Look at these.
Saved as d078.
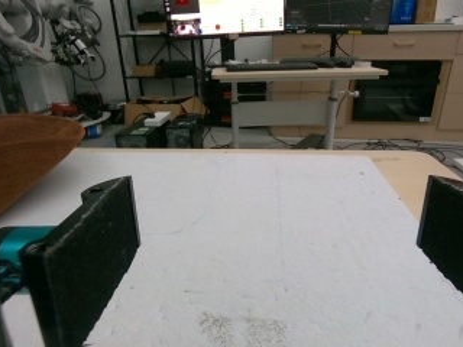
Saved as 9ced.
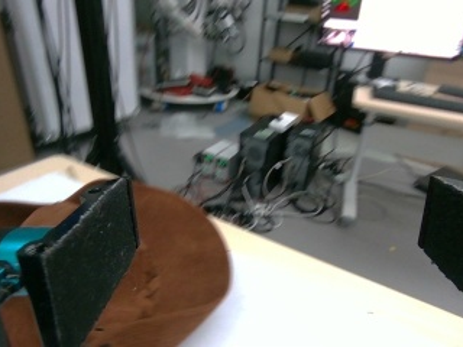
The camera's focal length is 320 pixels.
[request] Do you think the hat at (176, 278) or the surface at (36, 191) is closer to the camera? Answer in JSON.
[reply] {"result": "hat at (176, 278)"}
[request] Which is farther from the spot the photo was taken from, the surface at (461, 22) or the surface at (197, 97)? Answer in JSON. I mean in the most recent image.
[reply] {"result": "surface at (197, 97)"}
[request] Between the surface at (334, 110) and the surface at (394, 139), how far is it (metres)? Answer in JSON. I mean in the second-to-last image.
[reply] {"result_m": 1.01}
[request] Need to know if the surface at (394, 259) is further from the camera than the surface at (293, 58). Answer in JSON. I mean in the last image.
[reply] {"result": false}
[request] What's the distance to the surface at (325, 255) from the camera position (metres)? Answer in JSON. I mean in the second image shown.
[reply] {"result_m": 1.46}
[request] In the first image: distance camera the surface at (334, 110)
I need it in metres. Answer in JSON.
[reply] {"result_m": 1.92}
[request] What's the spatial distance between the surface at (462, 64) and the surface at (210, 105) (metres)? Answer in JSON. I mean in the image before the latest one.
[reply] {"result_m": 2.05}
